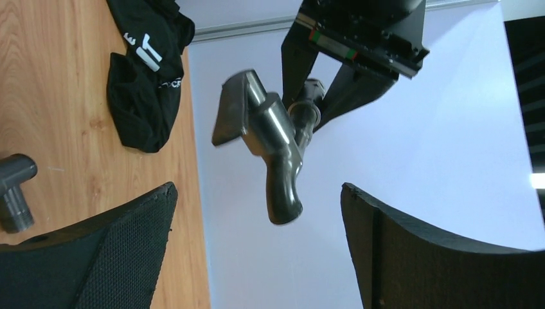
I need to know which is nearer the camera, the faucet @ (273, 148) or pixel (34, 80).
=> The faucet @ (273, 148)
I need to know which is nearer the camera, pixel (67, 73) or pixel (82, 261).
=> Pixel (82, 261)
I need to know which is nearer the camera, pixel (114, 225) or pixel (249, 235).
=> Pixel (114, 225)
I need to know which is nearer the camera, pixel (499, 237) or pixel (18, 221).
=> Pixel (18, 221)
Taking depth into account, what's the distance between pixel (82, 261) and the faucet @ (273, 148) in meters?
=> Approximately 0.095 m
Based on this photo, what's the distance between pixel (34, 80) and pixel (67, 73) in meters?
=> Approximately 0.052 m
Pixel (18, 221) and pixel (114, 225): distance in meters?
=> Approximately 0.227 m
